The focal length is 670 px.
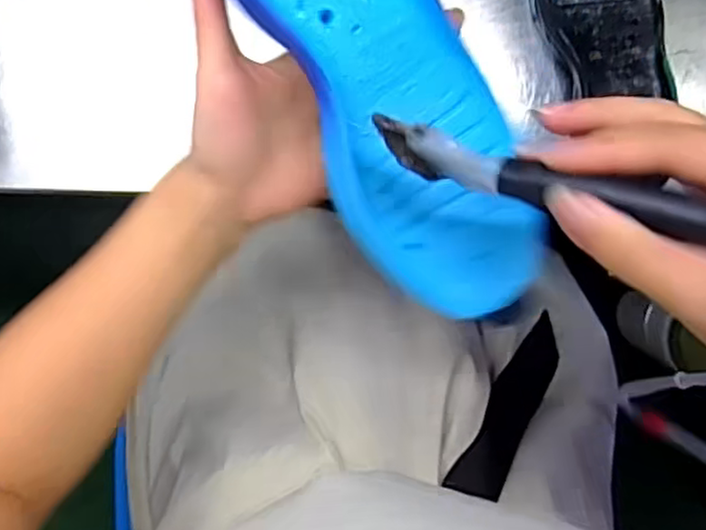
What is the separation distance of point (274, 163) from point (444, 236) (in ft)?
0.290

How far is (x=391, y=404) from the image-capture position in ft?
1.273

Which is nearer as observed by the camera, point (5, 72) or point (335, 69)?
point (335, 69)

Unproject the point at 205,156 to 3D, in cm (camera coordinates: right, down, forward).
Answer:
(-6.9, -5.1, 30.5)

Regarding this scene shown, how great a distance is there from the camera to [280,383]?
0.436 m

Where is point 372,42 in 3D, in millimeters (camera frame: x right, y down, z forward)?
(8, -98, 284)

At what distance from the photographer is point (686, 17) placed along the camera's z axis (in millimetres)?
504

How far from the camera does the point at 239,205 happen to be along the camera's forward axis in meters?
0.320

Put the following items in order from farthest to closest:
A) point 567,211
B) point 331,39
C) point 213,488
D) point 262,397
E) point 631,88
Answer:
point 631,88, point 262,397, point 213,488, point 331,39, point 567,211

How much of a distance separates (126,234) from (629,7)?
1.309 feet

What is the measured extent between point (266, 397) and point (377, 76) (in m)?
0.228

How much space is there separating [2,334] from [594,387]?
40.0cm

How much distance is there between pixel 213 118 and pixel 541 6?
1.004ft

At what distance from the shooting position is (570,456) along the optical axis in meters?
0.436

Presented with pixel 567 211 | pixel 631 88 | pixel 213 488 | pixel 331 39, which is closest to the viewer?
pixel 567 211

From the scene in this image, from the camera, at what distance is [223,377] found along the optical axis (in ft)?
1.504

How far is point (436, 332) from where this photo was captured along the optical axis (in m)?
0.418

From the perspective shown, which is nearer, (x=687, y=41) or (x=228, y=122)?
(x=228, y=122)

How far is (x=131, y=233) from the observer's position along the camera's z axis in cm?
31.7

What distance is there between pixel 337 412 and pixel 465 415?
7.1 cm

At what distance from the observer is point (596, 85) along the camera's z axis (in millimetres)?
486

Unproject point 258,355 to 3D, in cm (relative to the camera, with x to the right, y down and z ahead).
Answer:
(-6.3, 5.8, 45.3)
